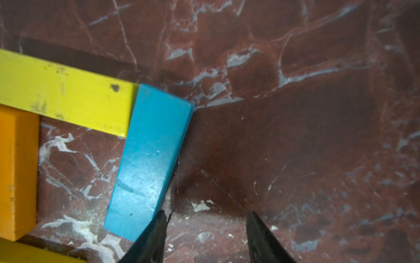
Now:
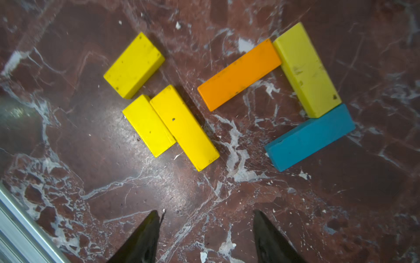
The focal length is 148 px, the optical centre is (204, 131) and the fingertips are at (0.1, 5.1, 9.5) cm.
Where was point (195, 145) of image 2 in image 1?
out of view
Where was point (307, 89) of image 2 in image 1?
[74, 112]
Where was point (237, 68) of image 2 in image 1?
out of view
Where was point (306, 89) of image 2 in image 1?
[73, 114]
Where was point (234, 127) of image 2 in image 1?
[73, 221]
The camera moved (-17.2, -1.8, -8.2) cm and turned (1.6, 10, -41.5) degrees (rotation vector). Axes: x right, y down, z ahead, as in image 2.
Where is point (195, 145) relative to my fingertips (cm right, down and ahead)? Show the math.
In image 1: out of view, so can't triangulate
Depth by eye: about 16.2 cm
Right of the camera = (x - centre x) * depth / focal length = (195 - 204) * 16.2 / 148 = -1.0 cm
Down from the camera = (y - centre y) * depth / focal length = (145 - 131) * 16.2 / 148 = 1.5 cm
Offset = (right, down, depth) - fingertips = (-1.0, 1.5, 16.2) - (0.1, 5.1, 9.5) = (-1.1, -3.6, 6.7) cm
Is that point where the fingertips would close? no
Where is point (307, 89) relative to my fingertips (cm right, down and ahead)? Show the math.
In image 1: (74, 112)
Lens distortion: small
With the camera's turn undone = (74, 112) rotated by (-1.6, -10, 41.5) degrees = (79, 9)
Parallax in x = 79 - 307 = -228 px
Pixels from centre = 79 - 204 = -125 px
Depth = (focal length * move right - pixels from centre * move ahead) / parallax = (148 * (-17.2) - (-125) * (-8.2)) / (-228) = (-2545.6 - 1025) / (-228) = -3570.6 / (-228) = 15.7 cm
Right of the camera: about 10.9 cm
Down from the camera: about -4.2 cm
Offset = (right, down, depth) - fingertips = (10.9, -4.2, 15.7) - (0.1, 5.1, 9.5) = (10.8, -9.3, 6.2) cm
Is that point where the fingertips would close? no
